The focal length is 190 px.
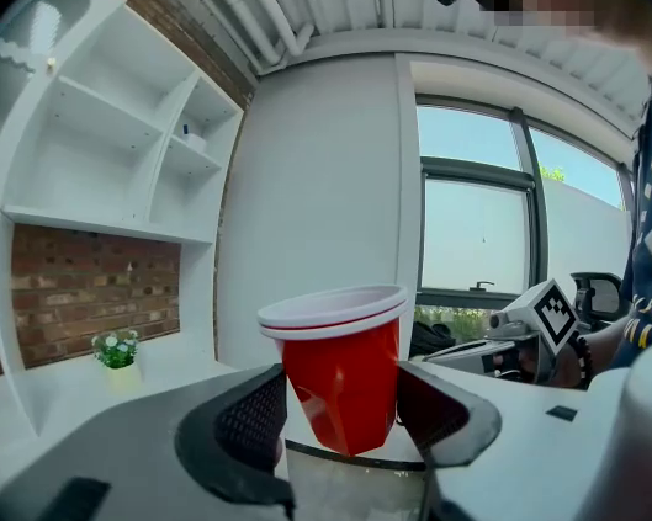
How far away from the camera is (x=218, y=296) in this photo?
44.01 inches

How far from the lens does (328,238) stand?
936mm

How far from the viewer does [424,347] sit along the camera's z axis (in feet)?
2.817

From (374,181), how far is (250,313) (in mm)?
994

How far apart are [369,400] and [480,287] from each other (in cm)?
128.0

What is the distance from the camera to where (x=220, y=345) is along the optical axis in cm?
110.2

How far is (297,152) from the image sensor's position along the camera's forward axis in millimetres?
1034

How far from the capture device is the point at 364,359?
0.083 m

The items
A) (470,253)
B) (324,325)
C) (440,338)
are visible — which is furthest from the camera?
(470,253)

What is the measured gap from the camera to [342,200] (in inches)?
36.70

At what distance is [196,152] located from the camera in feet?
1.944

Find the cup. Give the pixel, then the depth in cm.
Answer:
(339, 372), 8.2 cm

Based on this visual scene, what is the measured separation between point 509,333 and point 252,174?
1.341 metres

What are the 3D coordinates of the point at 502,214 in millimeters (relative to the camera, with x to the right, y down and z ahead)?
(1150, -330, 916)

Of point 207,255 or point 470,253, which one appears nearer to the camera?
point 207,255

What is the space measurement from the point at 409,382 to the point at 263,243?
1.053 meters

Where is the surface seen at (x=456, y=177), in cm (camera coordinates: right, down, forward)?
(84.9, -56.9, 102.0)

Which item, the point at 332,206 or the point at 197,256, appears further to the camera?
the point at 332,206
